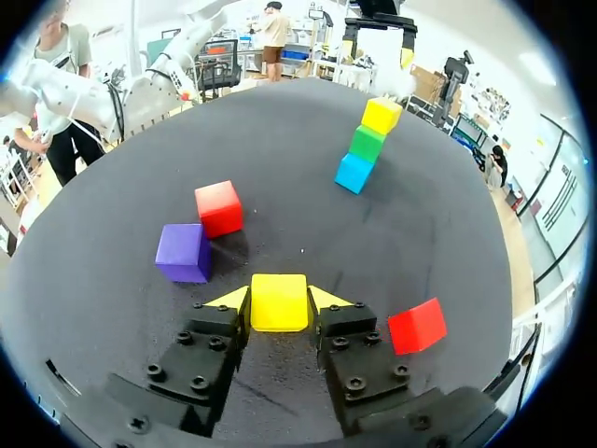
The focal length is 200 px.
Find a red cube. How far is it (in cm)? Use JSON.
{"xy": [218, 203], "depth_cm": 13.6}
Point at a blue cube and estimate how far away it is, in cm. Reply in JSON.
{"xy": [355, 170], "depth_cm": 18.6}
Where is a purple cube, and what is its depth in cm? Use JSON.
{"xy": [183, 259], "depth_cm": 10.5}
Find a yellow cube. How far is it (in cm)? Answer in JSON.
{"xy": [278, 296], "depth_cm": 9.7}
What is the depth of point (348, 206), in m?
0.189
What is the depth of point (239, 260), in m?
0.142
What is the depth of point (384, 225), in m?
0.178
